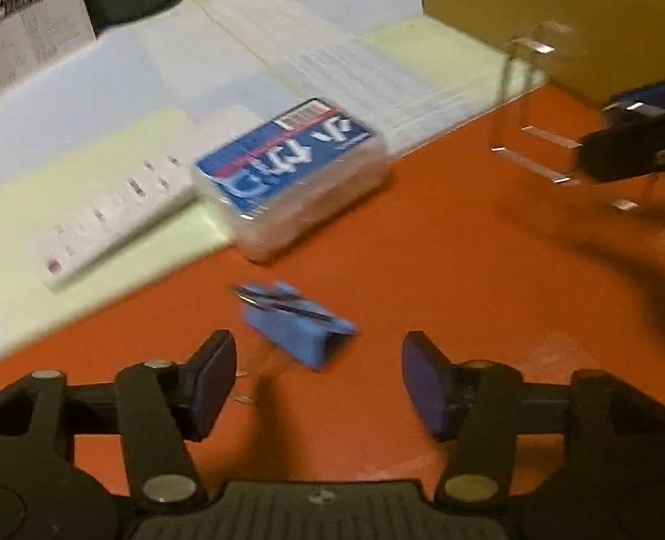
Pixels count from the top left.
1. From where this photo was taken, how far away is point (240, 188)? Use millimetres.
About 222 millimetres.
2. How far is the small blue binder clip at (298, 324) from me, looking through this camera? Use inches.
About 7.6 inches.
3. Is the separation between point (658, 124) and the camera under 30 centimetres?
Yes.
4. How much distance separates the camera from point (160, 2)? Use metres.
About 0.450 metres.
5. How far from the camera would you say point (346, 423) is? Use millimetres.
About 181 millimetres.
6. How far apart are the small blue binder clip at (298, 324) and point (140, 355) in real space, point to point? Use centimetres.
About 7.2 centimetres.
